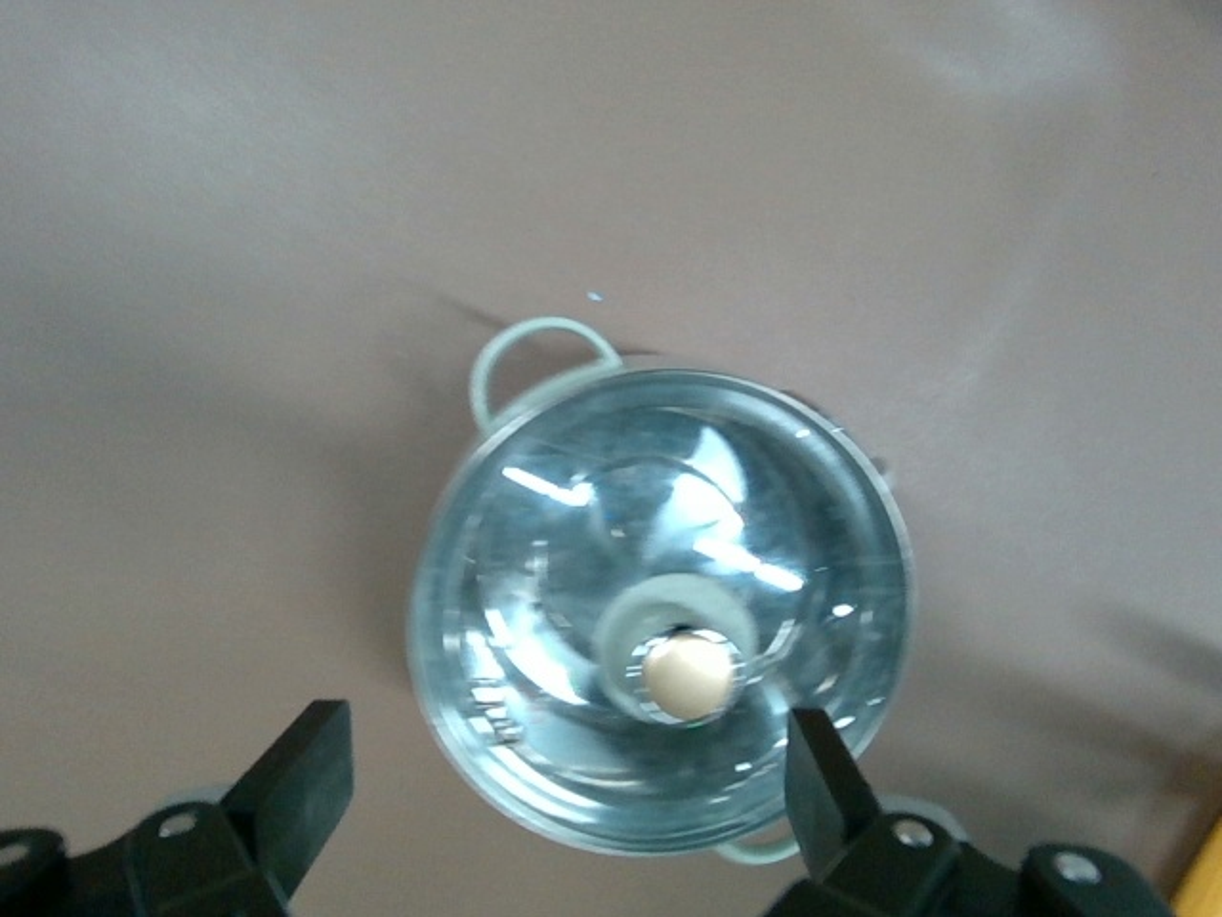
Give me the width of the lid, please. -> 9.4 inches or so.
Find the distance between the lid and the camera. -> Its depth is about 12.1 inches.
